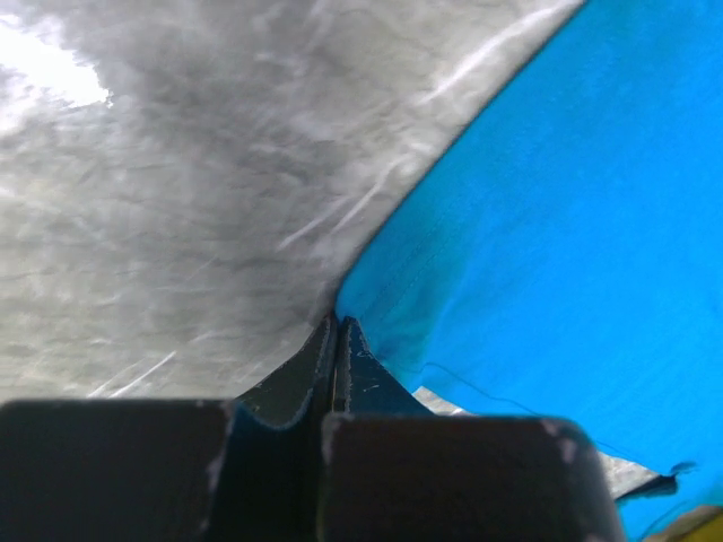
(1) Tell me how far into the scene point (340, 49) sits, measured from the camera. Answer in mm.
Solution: about 101 millimetres
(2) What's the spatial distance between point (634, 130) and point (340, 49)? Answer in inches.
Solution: about 3.9 inches
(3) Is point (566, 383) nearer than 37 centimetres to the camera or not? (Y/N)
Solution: Y
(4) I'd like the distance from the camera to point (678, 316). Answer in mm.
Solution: about 218 millimetres
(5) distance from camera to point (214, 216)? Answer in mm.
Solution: about 116 millimetres
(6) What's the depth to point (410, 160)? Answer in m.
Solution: about 0.123 metres
